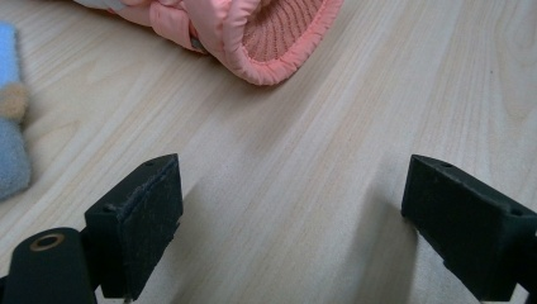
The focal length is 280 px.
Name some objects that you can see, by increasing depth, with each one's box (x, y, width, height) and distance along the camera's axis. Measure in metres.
1. blue fuzzy cloth: [0, 22, 30, 178], 0.100 m
2. pink fabric garment: [115, 0, 228, 85], 0.114 m

